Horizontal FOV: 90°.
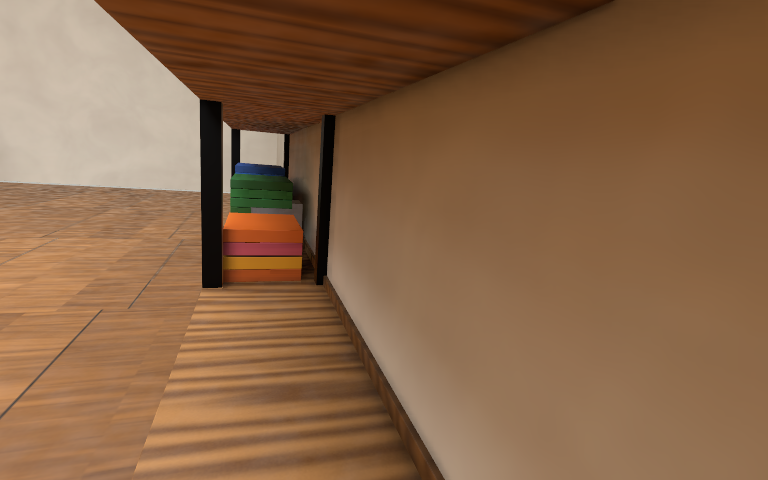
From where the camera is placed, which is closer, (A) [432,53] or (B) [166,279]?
(A) [432,53]

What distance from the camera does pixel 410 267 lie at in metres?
0.544

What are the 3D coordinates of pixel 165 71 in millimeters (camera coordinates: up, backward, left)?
(1525, -3480, 1977)

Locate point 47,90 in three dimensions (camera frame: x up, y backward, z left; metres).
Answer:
(1.263, -3.249, 2.843)

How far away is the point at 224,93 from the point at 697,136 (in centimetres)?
82.8

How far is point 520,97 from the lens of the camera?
0.324 metres

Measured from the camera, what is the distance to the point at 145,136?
3541 millimetres

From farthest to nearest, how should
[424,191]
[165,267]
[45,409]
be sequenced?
[165,267] → [45,409] → [424,191]

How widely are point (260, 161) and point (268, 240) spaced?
119.66 inches

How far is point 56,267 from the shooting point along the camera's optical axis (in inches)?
50.66

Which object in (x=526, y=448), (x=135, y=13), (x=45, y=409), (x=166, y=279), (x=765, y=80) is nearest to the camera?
(x=765, y=80)

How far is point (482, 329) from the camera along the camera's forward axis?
372mm

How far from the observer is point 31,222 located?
1.886 meters

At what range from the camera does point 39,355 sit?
2.539 feet

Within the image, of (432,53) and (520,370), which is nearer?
(520,370)

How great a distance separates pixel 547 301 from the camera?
291 mm

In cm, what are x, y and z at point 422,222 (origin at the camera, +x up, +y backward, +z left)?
(2.3, -50.7, -5.1)

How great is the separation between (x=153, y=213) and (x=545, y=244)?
2.613 m

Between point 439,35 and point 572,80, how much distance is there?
123 millimetres

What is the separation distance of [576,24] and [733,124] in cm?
13.4

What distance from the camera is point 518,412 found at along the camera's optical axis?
32.1 cm

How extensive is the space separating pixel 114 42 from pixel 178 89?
0.582 meters

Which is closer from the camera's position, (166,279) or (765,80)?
(765,80)
